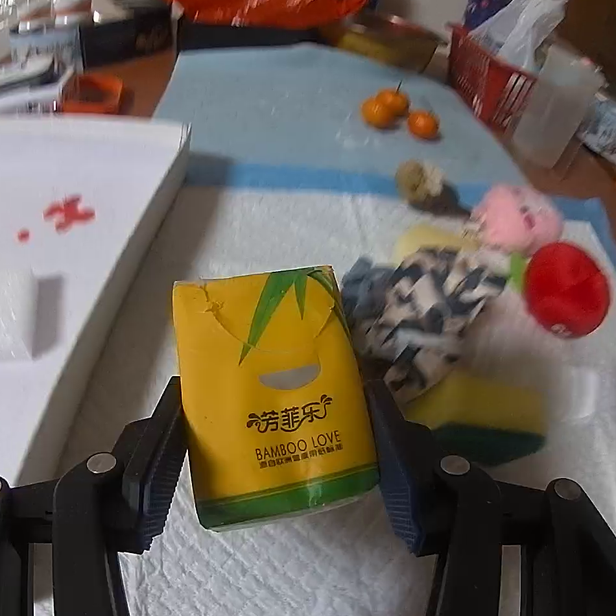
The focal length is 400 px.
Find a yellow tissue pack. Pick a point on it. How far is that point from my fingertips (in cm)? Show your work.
Where the fingertips would meet: pixel (275, 398), depth ~ 13.1 cm
Yellow tissue pack: pixel (275, 390), depth ~ 10.1 cm
Forward = object depth - fingertip depth = 10.1 - 13.1 = -3.0 cm
Right of the fingertips ~ 0.0 cm
Down from the fingertips ~ -1.0 cm
Straight-line distance = sqrt(forward**2 + right**2 + down**2) = sqrt((-3.0)**2 + 0.0**2 + (-1.0)**2) = 3.2 cm
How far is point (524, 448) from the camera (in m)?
0.140
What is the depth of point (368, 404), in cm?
10.6
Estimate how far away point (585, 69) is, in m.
0.286
